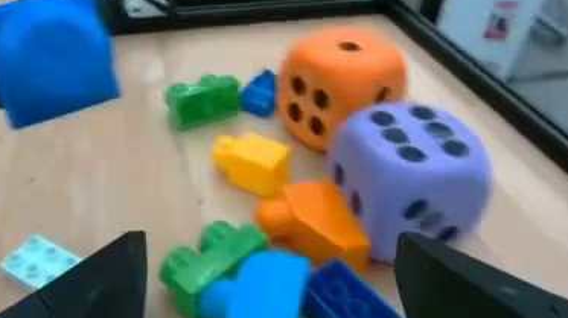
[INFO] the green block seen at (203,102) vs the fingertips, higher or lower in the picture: higher
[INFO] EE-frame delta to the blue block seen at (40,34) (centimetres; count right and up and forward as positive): [-5.2, 4.5, 1.7]
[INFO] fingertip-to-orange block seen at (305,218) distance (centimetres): 21.1
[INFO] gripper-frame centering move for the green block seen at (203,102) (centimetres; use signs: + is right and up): [-3.3, -4.3]
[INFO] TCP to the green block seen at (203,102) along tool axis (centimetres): 33.4
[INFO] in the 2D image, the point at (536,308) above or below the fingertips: below
